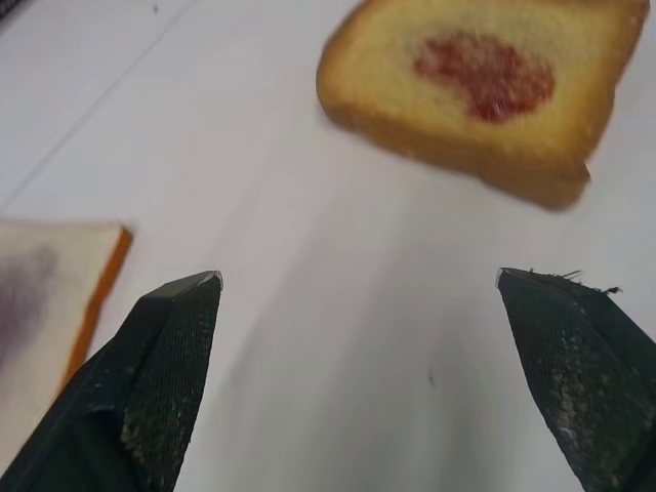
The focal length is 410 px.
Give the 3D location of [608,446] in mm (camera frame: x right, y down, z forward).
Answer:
(45, 30, 65)

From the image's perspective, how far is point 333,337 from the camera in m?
0.167

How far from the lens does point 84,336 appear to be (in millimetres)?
182

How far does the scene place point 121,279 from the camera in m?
0.199

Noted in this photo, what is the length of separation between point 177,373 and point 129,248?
0.489 ft

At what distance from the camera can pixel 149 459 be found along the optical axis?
6.5cm

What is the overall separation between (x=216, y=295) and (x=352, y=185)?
0.382 feet

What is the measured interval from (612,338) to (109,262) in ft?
0.641

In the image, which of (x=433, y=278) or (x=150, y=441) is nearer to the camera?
(x=150, y=441)

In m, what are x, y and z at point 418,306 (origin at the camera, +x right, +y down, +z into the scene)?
(0.038, 0.021, 0.164)

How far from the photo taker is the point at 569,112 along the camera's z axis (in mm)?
167

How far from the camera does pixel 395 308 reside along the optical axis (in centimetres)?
16.6

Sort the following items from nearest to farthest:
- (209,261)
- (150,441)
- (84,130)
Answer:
(150,441) < (209,261) < (84,130)

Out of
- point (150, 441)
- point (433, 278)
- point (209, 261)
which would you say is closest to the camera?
point (150, 441)

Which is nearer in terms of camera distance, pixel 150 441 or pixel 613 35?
pixel 150 441

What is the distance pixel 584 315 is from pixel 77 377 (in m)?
0.083

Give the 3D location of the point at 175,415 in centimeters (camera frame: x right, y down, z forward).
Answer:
(-2.7, 2.9, 7.4)

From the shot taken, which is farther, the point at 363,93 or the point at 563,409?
the point at 363,93

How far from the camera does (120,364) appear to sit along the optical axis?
63mm

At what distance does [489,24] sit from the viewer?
19.7cm

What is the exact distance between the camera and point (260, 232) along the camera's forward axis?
0.638 ft

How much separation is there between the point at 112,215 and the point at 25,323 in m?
0.066
